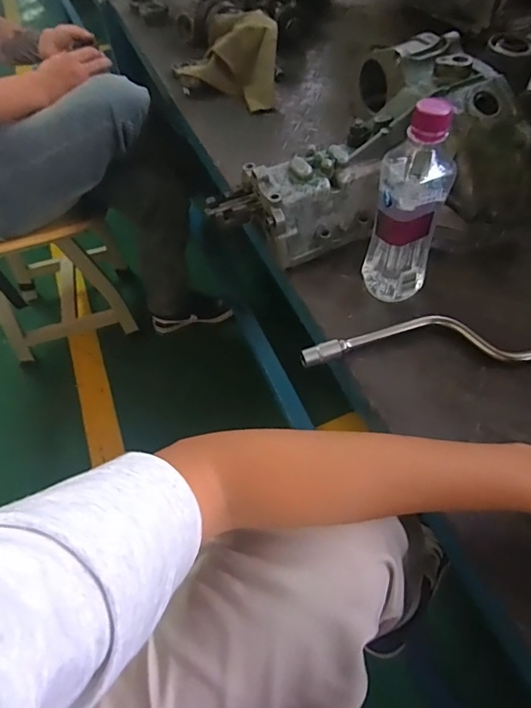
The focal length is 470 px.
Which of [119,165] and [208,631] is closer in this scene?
[208,631]

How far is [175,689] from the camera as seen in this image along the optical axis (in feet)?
1.060

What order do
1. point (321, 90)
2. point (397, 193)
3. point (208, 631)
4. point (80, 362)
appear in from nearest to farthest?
point (208, 631), point (397, 193), point (321, 90), point (80, 362)

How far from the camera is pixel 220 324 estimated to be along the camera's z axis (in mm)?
1447

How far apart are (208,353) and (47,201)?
635 mm

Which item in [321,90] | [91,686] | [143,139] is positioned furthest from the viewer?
[143,139]

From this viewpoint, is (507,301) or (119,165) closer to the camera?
(507,301)

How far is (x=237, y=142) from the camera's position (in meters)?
0.769

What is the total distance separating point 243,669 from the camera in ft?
1.018

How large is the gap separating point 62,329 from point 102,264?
12.12 inches

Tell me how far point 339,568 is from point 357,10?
120.2 cm

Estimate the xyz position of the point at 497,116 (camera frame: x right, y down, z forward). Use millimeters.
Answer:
(259, -265, 526)

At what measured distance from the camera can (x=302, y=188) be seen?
0.537 meters

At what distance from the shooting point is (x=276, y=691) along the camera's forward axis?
316 millimetres

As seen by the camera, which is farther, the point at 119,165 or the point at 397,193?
the point at 119,165

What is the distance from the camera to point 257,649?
30.8 cm

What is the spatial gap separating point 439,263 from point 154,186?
82.8 cm

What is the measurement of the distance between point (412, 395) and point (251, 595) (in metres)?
0.244

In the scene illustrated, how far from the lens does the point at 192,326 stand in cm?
145.4

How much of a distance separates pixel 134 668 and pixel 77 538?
197 mm

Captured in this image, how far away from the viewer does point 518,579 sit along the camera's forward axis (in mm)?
357

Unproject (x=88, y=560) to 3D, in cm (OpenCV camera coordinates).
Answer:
(-7.5, 8.8, 20.0)

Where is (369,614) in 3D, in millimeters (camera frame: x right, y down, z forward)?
(71, 178, 322)
